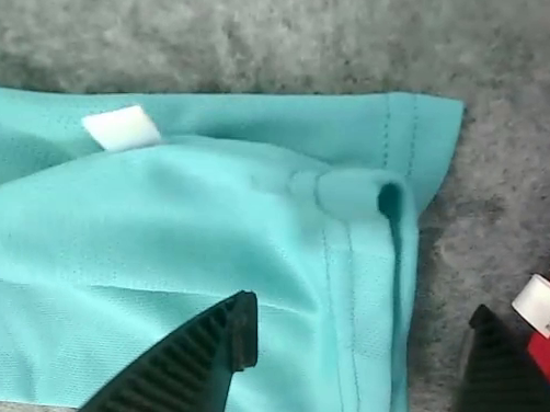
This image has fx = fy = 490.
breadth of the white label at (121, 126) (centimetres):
1.1
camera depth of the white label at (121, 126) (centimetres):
12.9
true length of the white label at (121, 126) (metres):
0.017
